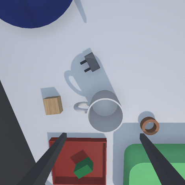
is the plug near (91, 62) left of the jaws
True or false?
=> True.
From the wrist camera, does the block near (52, 105) show up left or right of the gripper?
=> Left.
Depth of the plug near (91, 62) from the viewer?
=> 12.4in.
is the bin near (178, 156) more right than the gripper fingers
True or false?
=> True.
Report the distance the bin near (178, 156) lies ahead of the fingertips along the gripper's heading.
=> 5.2in.
How far does the hand need to go straight ahead to be even with the block near (52, 105)?
=> 6.2in.
